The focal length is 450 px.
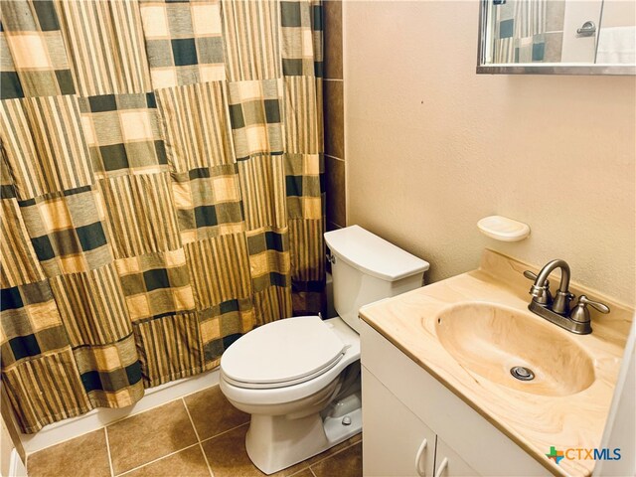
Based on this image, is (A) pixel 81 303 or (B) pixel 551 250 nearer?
(B) pixel 551 250

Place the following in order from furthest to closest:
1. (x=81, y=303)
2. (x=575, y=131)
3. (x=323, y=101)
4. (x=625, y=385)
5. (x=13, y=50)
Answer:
(x=323, y=101) > (x=81, y=303) > (x=13, y=50) > (x=575, y=131) > (x=625, y=385)

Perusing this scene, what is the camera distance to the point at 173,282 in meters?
1.84

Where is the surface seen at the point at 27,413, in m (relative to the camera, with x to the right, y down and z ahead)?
(-1.12, 0.68, 1.73)

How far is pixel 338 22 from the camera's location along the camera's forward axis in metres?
1.81

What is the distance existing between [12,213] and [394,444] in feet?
4.65

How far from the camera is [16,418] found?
174 cm

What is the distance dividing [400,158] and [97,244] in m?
1.15

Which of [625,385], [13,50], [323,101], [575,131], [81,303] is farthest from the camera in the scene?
[323,101]

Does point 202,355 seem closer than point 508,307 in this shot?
No

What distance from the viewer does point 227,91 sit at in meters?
1.72

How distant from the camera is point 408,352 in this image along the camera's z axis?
106 cm

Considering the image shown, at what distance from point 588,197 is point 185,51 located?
1378 millimetres

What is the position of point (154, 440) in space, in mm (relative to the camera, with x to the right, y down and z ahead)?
(-684, 846, 1878)

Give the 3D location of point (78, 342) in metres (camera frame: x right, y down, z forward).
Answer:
(-0.94, 0.41, 1.76)

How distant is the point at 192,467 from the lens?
175cm

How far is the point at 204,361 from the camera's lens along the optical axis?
205cm

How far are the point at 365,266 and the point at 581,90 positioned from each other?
833 mm

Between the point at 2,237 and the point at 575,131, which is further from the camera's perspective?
the point at 2,237

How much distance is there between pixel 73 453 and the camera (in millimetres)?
1838

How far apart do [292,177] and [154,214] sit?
0.62 m

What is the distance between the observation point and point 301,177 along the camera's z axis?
202 cm

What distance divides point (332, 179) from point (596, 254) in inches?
48.4
